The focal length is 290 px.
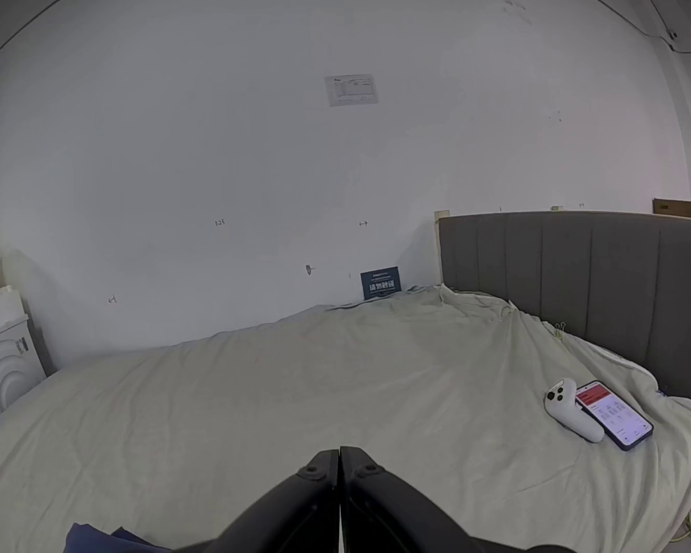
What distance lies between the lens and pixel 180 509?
0.285 meters

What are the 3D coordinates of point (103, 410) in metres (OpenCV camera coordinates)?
(-0.669, 0.334, 0.567)

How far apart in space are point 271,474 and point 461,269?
0.946 m

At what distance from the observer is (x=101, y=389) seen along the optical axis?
2.306 feet

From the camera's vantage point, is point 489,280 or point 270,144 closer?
point 489,280

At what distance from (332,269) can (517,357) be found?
2.894 feet

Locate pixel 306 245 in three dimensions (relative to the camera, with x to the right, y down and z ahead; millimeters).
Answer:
(-166, -135, 1253)

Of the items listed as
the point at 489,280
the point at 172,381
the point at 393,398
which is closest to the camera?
the point at 393,398

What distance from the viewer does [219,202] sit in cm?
116.9

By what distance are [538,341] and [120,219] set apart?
1.608 metres

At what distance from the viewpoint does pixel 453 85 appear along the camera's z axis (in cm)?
125.6

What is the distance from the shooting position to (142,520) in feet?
0.829

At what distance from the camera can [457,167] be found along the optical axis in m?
1.317

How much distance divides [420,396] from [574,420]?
0.888 ft

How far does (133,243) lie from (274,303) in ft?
2.368

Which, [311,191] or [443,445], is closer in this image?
[443,445]

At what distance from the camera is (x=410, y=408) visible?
0.462 meters

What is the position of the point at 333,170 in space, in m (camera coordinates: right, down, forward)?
(-0.052, -0.461, 1.232)

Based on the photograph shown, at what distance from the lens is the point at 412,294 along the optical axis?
46.47 inches

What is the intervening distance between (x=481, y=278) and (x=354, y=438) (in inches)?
28.39

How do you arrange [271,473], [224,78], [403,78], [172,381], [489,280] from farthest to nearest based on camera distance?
[403,78] > [224,78] > [489,280] > [172,381] > [271,473]

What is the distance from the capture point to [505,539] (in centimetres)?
19.4

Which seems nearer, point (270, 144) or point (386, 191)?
point (270, 144)
